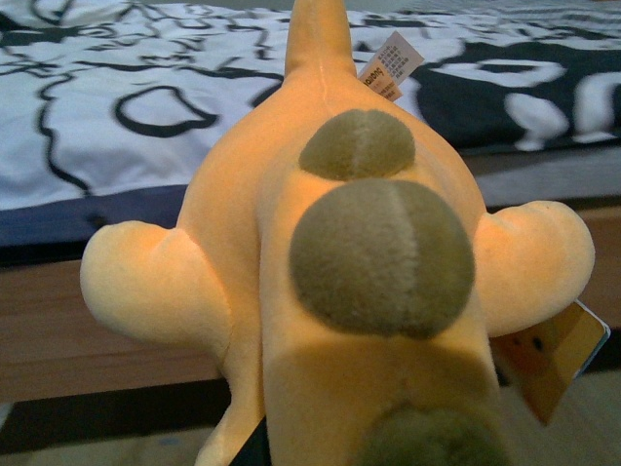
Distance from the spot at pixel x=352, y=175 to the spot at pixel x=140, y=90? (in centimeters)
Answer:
31.7
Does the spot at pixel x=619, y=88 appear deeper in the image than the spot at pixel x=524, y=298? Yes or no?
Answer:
yes
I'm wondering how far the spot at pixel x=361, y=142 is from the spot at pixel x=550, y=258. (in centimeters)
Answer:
9.6
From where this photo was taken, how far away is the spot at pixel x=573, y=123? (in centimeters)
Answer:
29.9
